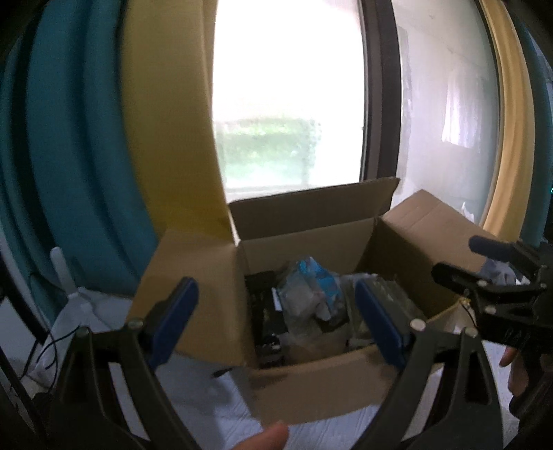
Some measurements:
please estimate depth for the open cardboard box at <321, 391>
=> 0.151m from the camera.
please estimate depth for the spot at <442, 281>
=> 0.118m from the camera.
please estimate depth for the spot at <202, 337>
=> 0.167m from the camera.
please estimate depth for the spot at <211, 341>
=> 0.167m from the camera.
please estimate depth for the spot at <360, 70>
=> 0.364m from the camera.
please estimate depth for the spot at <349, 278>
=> 0.316m from the camera.
